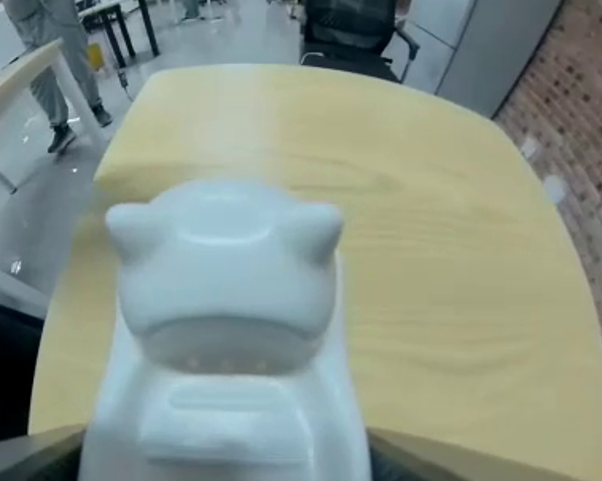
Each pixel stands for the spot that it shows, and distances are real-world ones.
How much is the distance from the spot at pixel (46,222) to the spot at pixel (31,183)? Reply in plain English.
~54.2 cm
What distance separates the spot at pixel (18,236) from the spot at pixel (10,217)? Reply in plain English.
Close to 27.0 cm.
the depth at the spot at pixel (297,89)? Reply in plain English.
It's about 30.1 cm away.
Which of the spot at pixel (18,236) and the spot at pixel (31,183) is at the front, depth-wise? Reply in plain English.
The spot at pixel (18,236), I think.
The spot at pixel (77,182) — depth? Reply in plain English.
108.0 cm from the camera.
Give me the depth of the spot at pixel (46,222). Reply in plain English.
I'd estimate 92.4 cm.
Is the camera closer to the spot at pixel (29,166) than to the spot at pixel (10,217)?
nope
